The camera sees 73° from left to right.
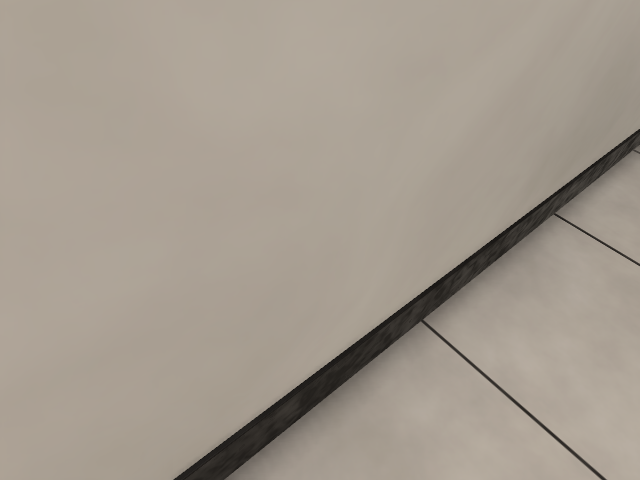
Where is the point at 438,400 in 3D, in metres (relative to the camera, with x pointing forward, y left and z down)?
(0.664, -0.182, 0.247)

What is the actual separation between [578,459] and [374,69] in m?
0.64

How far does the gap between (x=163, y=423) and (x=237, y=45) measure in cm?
32.0

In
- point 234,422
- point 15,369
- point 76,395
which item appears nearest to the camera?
point 15,369

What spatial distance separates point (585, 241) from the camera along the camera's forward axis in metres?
0.96

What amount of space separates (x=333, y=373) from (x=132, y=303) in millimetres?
391

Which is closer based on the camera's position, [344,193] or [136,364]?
[136,364]

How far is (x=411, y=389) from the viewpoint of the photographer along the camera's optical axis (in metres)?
0.67

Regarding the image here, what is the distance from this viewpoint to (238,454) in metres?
0.54

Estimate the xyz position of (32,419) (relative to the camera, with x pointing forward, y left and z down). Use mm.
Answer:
(264, 176, 110)

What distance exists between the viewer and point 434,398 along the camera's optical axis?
2.182ft

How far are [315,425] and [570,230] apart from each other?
0.74 m

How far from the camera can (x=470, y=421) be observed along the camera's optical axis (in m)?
0.65

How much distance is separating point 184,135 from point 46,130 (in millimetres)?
61

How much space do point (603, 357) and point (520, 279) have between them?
0.629ft

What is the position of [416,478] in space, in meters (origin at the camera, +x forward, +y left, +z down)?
(0.582, -0.130, 0.321)

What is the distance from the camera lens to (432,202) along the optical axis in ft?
1.60

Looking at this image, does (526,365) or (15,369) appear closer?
(15,369)

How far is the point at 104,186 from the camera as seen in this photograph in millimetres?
203

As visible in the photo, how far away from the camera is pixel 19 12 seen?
14.4 cm

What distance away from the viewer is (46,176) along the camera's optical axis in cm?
18.2

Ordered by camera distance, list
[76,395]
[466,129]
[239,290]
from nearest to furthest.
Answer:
[76,395] → [239,290] → [466,129]

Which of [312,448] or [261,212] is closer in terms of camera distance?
[261,212]
